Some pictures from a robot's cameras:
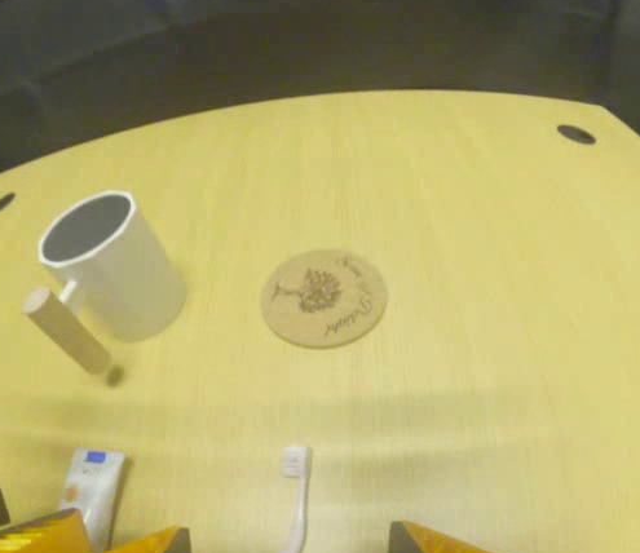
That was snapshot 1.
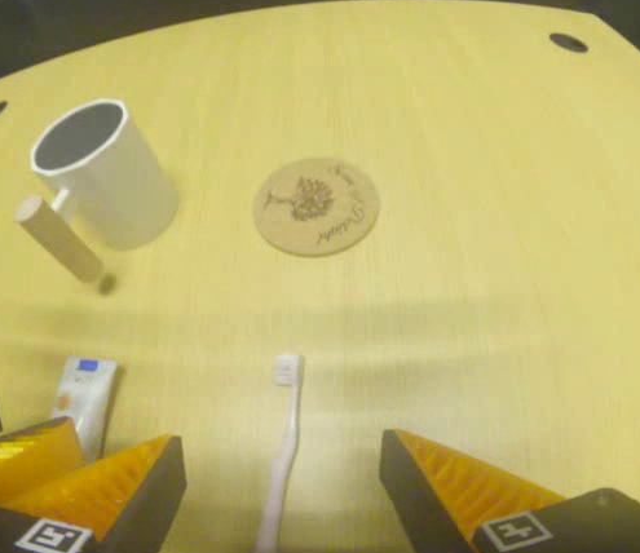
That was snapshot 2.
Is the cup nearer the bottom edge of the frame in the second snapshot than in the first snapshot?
No

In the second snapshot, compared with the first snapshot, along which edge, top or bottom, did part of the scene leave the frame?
Top

